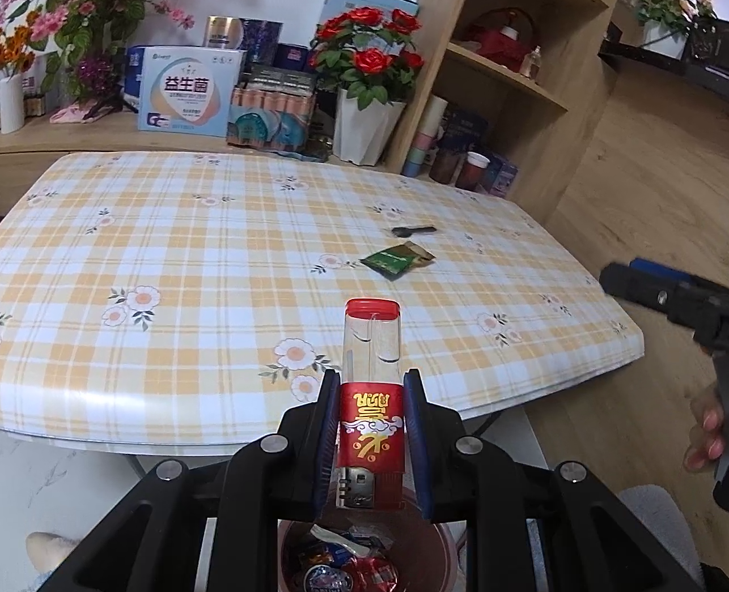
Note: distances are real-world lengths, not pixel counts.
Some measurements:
> For the log: distance between the point at (x=401, y=540) and the point at (x=357, y=318)?
582 millimetres
> Depth reading at the point at (x=636, y=377)?
630 millimetres
> In this picture, how far from the camera is the point at (x=401, y=540)?
520 millimetres
> I'd like the distance from the camera to the point at (x=420, y=51).
734 millimetres
> camera to the point at (x=357, y=318) distance pls
140 millimetres
> I'm wondering how far the point at (x=217, y=208) is from the point at (x=636, y=377).
941 millimetres
